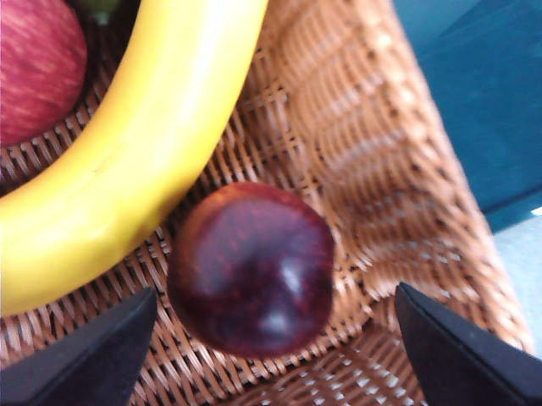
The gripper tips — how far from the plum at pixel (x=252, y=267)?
16 millimetres
